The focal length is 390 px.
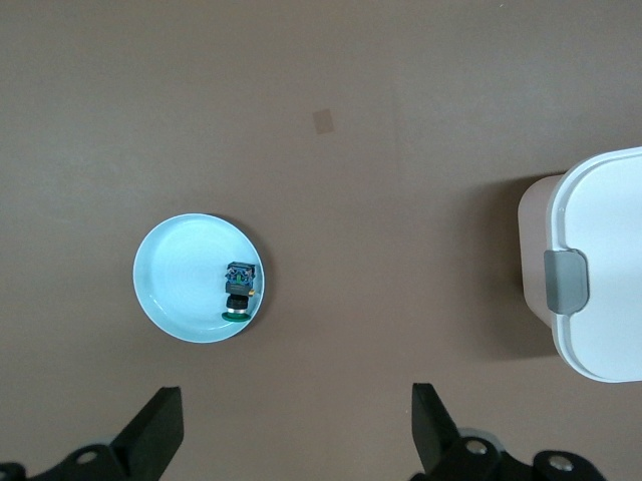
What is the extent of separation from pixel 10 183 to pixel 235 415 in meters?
0.466

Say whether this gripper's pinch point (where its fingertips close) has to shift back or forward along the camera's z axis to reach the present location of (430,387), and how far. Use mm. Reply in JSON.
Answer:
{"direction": "back", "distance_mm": 21}

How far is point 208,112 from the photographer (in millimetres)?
518

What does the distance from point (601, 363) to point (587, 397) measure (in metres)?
0.215

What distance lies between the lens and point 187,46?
50.6 centimetres

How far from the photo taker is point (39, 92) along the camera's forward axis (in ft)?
1.721

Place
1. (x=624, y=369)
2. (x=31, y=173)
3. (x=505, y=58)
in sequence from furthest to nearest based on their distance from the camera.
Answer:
(x=31, y=173) > (x=505, y=58) > (x=624, y=369)

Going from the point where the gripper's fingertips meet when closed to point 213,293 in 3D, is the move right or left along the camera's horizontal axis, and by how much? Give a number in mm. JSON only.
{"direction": "left", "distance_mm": 148}

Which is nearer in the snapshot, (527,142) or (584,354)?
(584,354)

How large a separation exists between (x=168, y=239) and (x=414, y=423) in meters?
0.480

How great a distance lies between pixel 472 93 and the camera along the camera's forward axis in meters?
0.499

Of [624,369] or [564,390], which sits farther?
[564,390]

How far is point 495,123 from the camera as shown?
0.504 metres

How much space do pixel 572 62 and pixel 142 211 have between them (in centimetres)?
60.1

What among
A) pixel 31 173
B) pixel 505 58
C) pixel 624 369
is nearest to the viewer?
pixel 624 369

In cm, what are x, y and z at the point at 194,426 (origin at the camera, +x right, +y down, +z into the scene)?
(-20.0, 27.9, 59.3)

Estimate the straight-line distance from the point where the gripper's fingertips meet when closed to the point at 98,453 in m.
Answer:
0.078

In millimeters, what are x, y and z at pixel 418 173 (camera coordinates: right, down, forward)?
(126, -95, 518)

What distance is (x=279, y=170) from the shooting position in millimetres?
526

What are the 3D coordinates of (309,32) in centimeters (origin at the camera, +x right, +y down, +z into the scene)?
(-1.9, -27.3, 49.7)

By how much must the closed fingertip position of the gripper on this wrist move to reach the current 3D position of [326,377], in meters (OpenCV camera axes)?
(0.014, 0.132, 0.405)

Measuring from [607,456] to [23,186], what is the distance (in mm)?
929

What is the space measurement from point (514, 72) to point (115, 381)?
71.1 cm

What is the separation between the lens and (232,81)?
1.675 feet

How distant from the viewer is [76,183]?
1.777 feet

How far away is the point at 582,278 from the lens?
1.240 ft

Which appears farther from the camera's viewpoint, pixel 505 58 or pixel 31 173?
pixel 31 173
